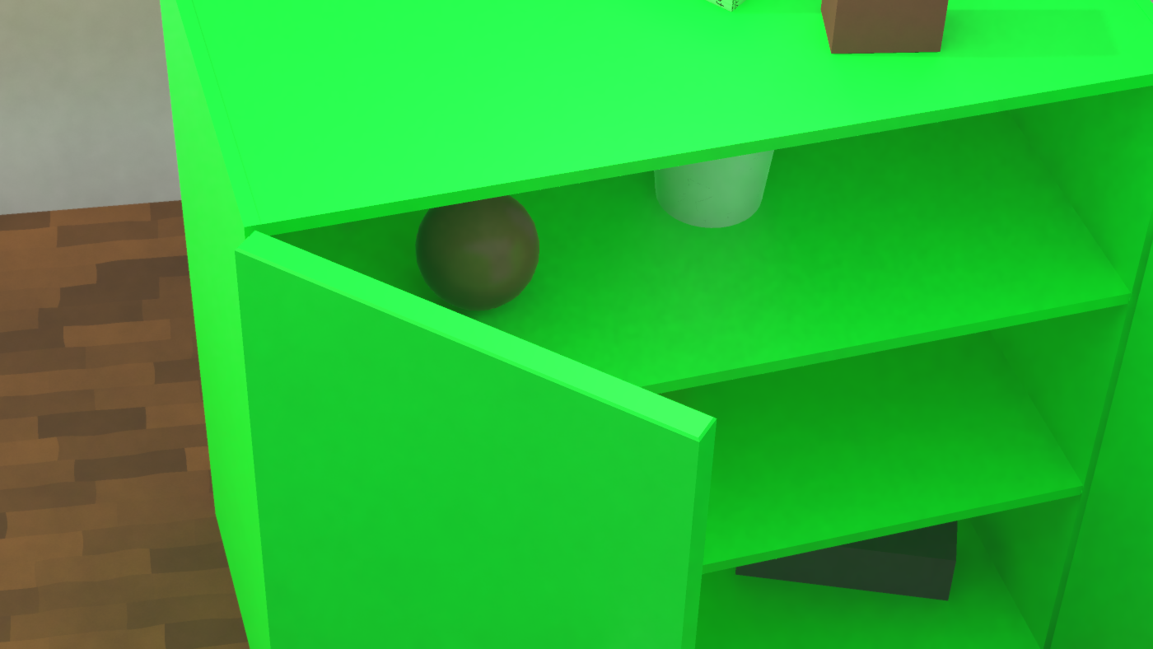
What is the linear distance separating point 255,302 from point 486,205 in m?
0.16

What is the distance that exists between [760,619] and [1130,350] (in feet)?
0.92

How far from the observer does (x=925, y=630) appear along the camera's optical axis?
1341 mm

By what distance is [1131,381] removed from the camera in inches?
46.16

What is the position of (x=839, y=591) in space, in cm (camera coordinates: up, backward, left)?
(-14.8, -136.0, -14.6)

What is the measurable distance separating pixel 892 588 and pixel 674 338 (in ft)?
1.00

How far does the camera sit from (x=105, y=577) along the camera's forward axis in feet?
4.46

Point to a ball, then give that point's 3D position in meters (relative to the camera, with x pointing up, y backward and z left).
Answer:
[478, 252], at (0.032, -1.090, 0.044)

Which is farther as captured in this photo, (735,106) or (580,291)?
(580,291)

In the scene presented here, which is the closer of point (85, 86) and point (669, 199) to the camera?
point (669, 199)

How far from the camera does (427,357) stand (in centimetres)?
93.9

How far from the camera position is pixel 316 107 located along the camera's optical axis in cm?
102.4

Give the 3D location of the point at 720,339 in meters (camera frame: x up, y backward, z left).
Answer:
(-0.007, -1.120, -0.066)

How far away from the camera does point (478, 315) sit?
1127mm

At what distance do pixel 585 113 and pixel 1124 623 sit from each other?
0.41 metres

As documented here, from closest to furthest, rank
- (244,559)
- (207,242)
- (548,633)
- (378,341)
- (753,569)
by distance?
(378,341) < (548,633) < (207,242) < (244,559) < (753,569)

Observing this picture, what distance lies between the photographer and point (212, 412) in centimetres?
128.5

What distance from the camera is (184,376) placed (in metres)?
1.48
